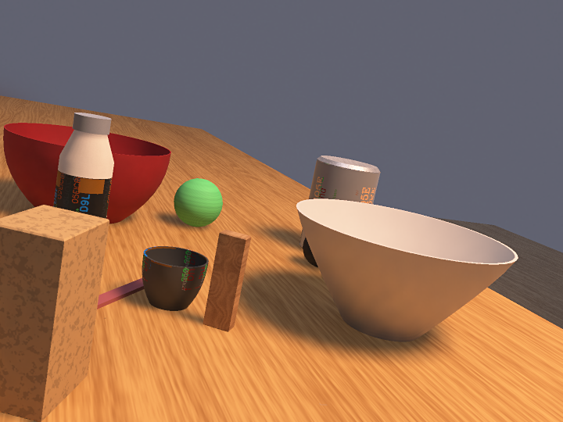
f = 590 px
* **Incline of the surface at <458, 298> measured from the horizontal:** 57°
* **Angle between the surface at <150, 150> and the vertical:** 4°
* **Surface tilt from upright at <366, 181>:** 0°
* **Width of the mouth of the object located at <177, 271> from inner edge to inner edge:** 0.046 m
